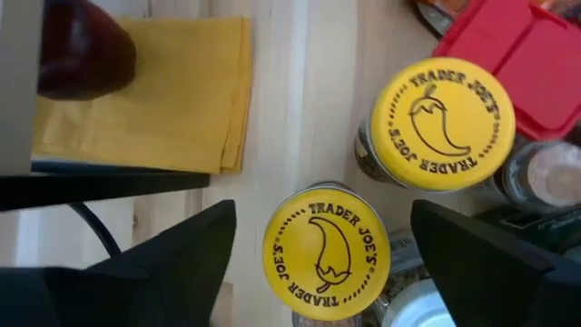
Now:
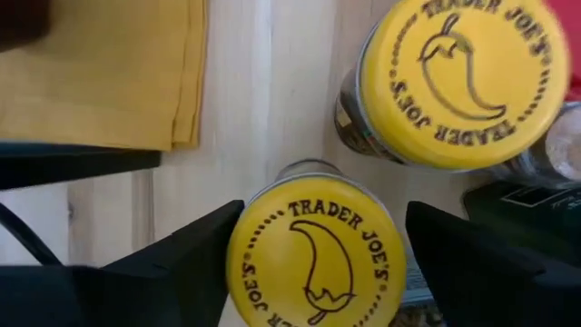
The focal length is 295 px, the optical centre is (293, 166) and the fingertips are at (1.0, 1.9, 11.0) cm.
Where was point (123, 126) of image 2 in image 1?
[182, 153]
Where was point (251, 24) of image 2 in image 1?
[287, 74]
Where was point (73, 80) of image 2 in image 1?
[147, 117]
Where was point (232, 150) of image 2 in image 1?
[268, 174]
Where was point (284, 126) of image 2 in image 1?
[312, 155]
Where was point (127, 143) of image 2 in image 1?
[185, 167]
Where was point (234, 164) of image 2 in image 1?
[268, 185]
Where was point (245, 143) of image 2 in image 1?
[279, 168]
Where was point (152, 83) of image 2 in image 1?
[207, 119]
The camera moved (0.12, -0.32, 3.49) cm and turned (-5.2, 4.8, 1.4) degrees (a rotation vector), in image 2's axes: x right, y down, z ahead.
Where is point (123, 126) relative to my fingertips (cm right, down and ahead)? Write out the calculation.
In image 1: (182, 153)
Lens distortion: small, but the parallax is too slight for a reliable depth
Estimated depth ≈ 17.6 cm
Right of the camera ≈ -10.3 cm
Down from the camera ≈ -2.4 cm
Offset = (right, down, depth) - fingertips = (-10.3, -2.4, 17.6) - (1.0, 1.9, 11.0) = (-11.3, -4.3, 6.6) cm
Would the fingertips close on that exact spot? no
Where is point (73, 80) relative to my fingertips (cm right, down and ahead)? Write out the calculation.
In image 1: (147, 117)
Lens distortion: small
With the camera's turn undone = (147, 117) rotated by (5.2, -4.8, -1.4) degrees = (110, 90)
Parallax in x = 110 - 73 = 37 px
Pixels from centre = 110 - 293 = -183 px
Depth = (focal length * move right - pixels from centre * move ahead) / parallax = (295 * 0.12 - (-183) * 3.49) / 37 = (35.4 - (-638.67)) / 37 = 674.07 / 37 = 18.2 cm
Right of the camera ≈ -13.8 cm
Down from the camera ≈ -5.4 cm
Offset = (right, down, depth) - fingertips = (-13.8, -5.4, 18.2) - (1.0, 1.9, 11.0) = (-14.8, -7.3, 7.2) cm
Would the fingertips close on that exact spot? no
